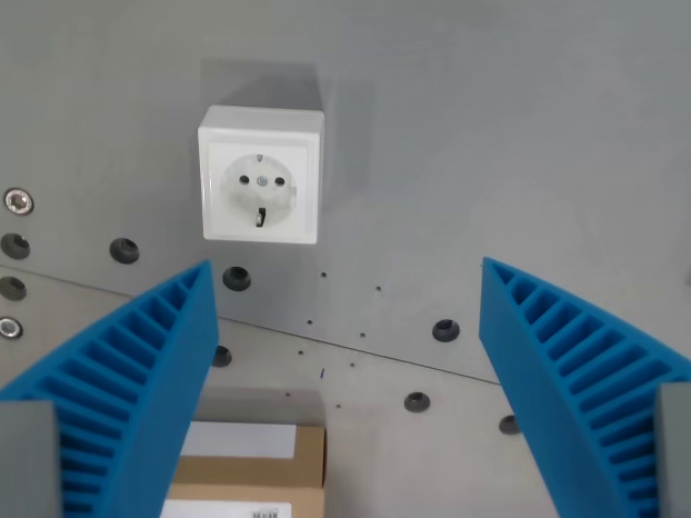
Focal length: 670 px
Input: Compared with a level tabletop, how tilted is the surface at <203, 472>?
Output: 89°.
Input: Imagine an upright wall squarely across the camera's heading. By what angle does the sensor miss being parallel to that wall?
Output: 64°.
